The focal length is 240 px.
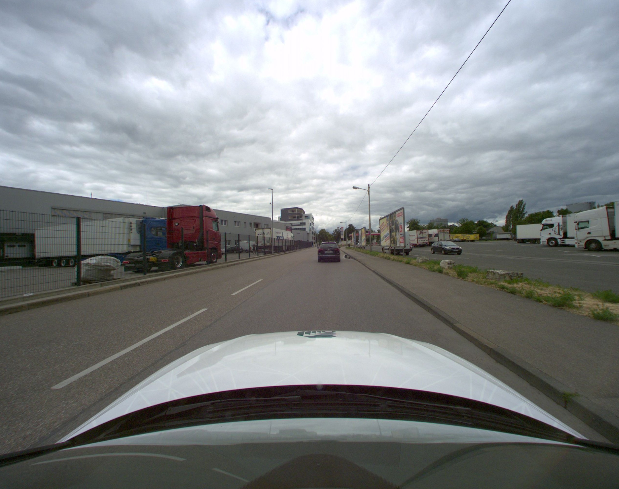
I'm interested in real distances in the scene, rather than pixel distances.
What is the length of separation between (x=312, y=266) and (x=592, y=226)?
85.1 feet

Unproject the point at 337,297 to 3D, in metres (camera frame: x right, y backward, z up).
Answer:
(0.77, -6.50, -1.45)

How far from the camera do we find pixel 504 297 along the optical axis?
519 centimetres

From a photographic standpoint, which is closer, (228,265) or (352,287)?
(352,287)

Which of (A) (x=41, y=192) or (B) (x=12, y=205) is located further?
(A) (x=41, y=192)

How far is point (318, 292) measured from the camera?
7.27m

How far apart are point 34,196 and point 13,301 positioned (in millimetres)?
41230

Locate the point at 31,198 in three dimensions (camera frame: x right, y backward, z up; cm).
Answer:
(-3739, -3225, 616)

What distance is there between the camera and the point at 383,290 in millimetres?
7439

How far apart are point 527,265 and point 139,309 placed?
16511 millimetres

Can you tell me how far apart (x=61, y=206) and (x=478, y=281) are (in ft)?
164

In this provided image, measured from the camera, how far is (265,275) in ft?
37.1

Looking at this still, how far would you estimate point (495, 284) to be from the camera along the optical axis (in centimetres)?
619

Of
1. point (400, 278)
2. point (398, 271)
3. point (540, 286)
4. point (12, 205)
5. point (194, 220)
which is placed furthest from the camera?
point (12, 205)

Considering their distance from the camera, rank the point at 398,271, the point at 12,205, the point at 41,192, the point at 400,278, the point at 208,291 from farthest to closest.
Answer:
the point at 41,192 → the point at 12,205 → the point at 398,271 → the point at 400,278 → the point at 208,291

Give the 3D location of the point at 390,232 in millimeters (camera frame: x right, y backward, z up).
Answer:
(6819, -19879, 1006)

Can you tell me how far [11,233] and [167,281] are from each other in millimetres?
38582

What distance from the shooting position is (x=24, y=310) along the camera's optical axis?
5.49 m

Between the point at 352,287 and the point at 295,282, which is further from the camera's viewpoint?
the point at 295,282

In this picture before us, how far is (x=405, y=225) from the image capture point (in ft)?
52.5

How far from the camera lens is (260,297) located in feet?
22.2

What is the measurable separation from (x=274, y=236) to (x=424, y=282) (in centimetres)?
3200

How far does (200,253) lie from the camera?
14602 millimetres
